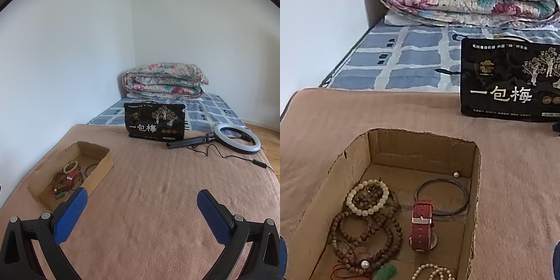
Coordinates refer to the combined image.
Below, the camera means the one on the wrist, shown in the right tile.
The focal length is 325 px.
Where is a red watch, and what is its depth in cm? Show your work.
Pixel: (422, 226)
Endpoints: (421, 251), (423, 200)
Size in pixels = sqrt((423 - 421)**2 + (251 - 200)**2) = 51 px
Physical size ~ 5.5 cm
Distance = focal length * physical size / size in pixels = 325 * 5.5 / 51 = 35.0 cm
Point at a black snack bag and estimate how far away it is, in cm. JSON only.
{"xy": [524, 83], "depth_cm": 55.2}
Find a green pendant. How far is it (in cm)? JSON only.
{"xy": [385, 274], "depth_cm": 32.6}
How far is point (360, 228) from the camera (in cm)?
38.7
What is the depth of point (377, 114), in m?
0.614
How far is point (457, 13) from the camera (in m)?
1.149
